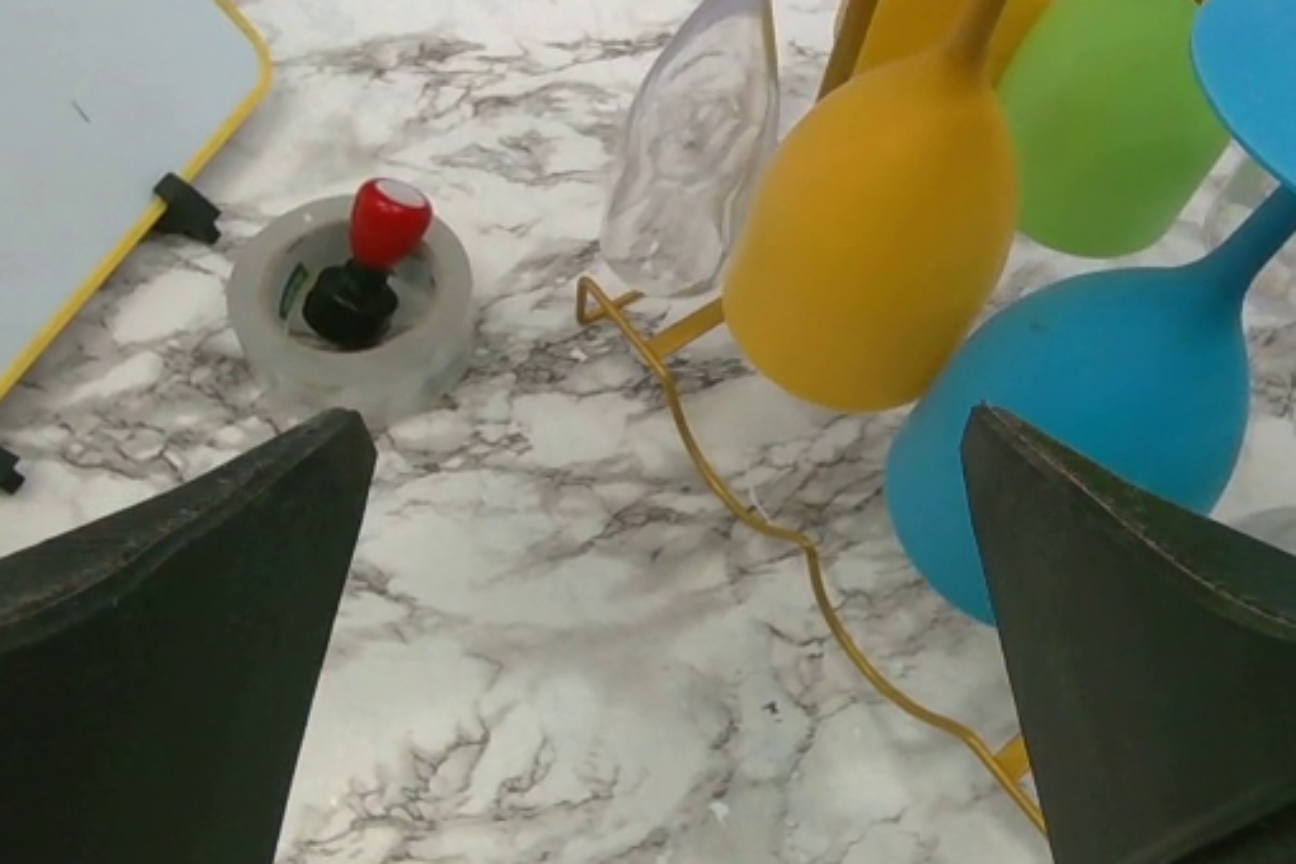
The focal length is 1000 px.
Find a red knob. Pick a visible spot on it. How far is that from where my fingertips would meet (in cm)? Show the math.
Where the fingertips would meet: at (667, 431), depth ≈ 14.9 cm
Red knob: at (390, 222), depth ≈ 45.3 cm
Ahead = object depth − fingertip depth = 45.3 − 14.9 = 30.4 cm
Right of the fingertips ≈ -14.0 cm
Down from the fingertips ≈ -5.6 cm
Total distance = √(ahead² + right² + down²) = √(30.4² + (-14.0)² + (-5.6)²) = 33.9 cm
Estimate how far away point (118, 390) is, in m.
0.46
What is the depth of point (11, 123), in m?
0.44
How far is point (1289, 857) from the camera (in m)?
0.07
